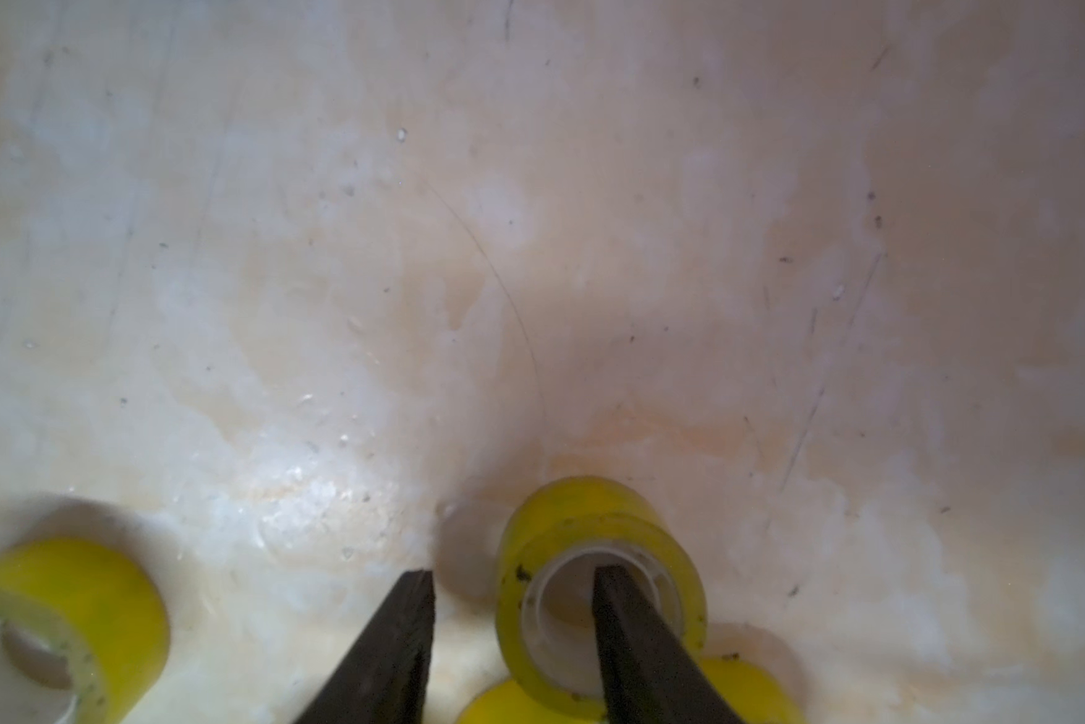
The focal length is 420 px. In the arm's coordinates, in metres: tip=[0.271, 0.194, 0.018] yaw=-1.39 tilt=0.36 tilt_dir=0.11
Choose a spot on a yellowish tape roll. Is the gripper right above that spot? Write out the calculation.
Yellowish tape roll: at (41, 638)
Where the gripper would land: (507, 605)
Gap right in the picture ≈ -0.098 m
Gap up in the picture ≈ -0.002 m
Picture right, in the arm's axes = (cos(yaw), sin(yaw)) = (cos(-1.39), sin(-1.39)) = (0.180, -0.984)
Picture up, in the arm's axes = (-sin(yaw), cos(yaw)) = (0.984, 0.180)
Move = gap right · picture right + gap up · picture up = -0.098 · (0.180, -0.984) + (-0.002) · (0.984, 0.180) = (-0.020, 0.096) m
Target = tip + move = (0.271, 0.194) + (-0.020, 0.096) = (0.251, 0.290) m
Length of the move = √((-0.020)² + 0.096²) = 0.098 m
Lined up (within 0.02 m)? 0.098 ≥ 0.02, so no
